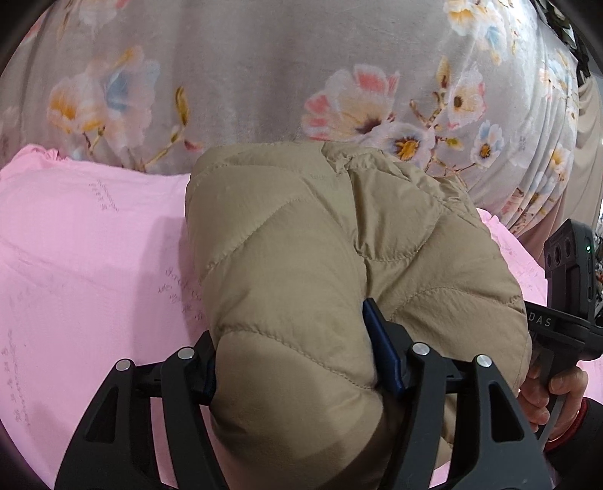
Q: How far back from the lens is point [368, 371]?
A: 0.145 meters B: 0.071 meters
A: B
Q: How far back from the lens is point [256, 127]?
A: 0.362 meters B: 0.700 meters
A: A
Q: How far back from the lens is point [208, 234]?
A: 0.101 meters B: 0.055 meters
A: A
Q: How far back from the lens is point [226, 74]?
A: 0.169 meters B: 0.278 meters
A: B
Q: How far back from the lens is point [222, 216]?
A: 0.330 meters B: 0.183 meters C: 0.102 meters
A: C
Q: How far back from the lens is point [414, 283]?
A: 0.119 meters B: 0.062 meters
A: A
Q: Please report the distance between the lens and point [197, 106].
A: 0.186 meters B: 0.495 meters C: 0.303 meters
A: C
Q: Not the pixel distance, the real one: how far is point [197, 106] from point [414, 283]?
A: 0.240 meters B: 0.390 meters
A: B
